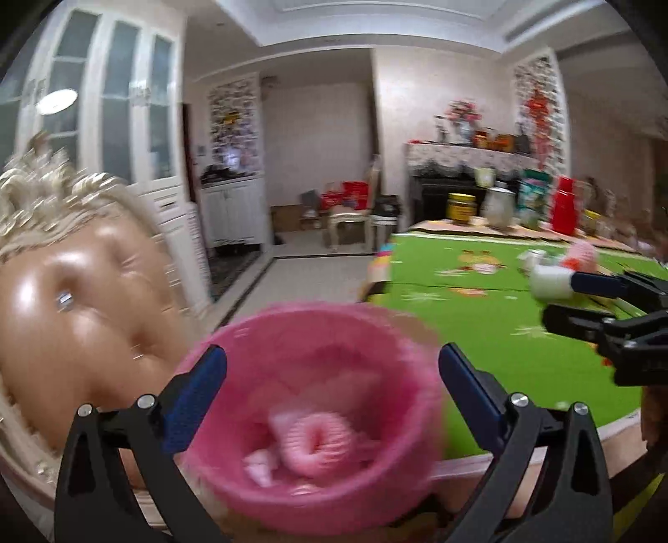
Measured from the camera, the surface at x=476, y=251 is 0.58 m away.
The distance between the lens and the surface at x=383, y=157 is 2.59 m.
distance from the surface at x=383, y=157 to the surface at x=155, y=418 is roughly 2.93 m
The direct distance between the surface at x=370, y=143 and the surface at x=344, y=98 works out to 0.85 m.
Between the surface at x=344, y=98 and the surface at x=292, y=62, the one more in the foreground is the surface at x=292, y=62.
